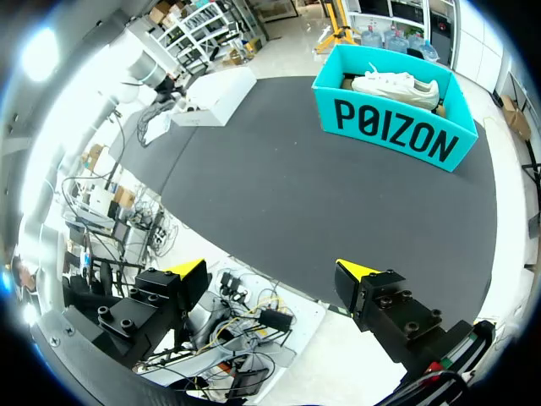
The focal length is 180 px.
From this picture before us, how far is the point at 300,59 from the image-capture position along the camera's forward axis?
76.50 inches

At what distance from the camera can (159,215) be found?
67.66 inches

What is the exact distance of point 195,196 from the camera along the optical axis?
575 mm

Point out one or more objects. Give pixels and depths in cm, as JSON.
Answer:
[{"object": "teal shoebox", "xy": [397, 127], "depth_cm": 30.3}]

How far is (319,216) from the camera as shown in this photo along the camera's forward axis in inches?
15.75

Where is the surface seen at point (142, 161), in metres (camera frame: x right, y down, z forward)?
(-0.816, -0.243, 0.895)

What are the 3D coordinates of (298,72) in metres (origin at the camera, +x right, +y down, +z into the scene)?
(0.338, -1.607, 1.829)

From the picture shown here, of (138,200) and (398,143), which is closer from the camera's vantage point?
(398,143)

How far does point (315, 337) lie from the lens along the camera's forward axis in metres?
0.825

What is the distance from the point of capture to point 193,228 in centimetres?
53.1

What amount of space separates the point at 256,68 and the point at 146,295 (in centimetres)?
305.9

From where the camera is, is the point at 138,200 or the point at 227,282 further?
the point at 138,200

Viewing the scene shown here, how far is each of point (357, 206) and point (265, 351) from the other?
0.888m

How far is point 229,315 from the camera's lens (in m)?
0.984

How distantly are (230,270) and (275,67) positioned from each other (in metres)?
2.580

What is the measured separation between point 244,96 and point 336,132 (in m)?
0.458

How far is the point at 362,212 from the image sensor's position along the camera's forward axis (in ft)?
1.201

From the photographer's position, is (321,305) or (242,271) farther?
(242,271)
